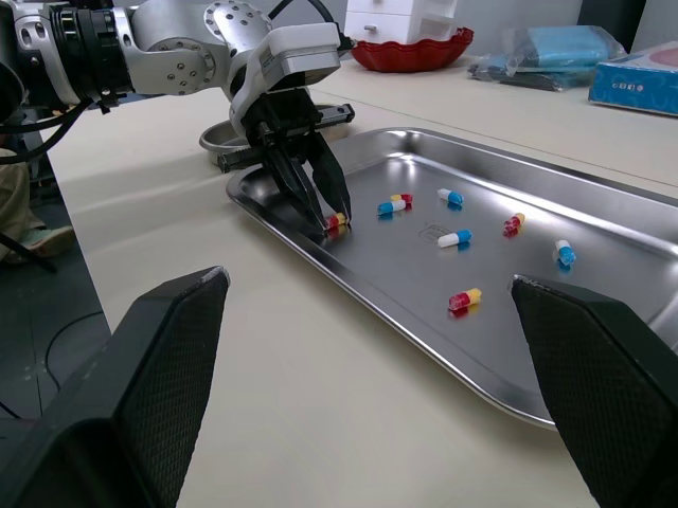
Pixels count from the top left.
camera depth of the spot at pixel (280, 30) (centimetres) = 23.6
camera depth of the spot at pixel (603, 182) (centimetres) = 29.0
camera depth of the spot at pixel (260, 308) (centimetres) = 23.6
camera depth of the spot at pixel (614, 380) (centimetres) = 6.6
camera depth of the spot at pixel (363, 175) (centimetres) = 38.3
